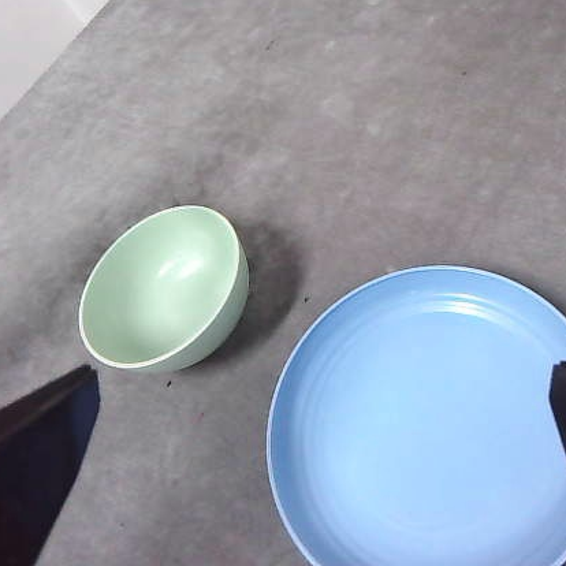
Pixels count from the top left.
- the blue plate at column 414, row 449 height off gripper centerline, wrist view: Down 0.183 metres
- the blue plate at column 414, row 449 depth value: 0.373 metres
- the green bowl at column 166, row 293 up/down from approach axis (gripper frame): Down 0.162 metres
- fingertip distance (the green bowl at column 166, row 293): 0.420 metres
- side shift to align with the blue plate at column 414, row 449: Right 0.054 metres
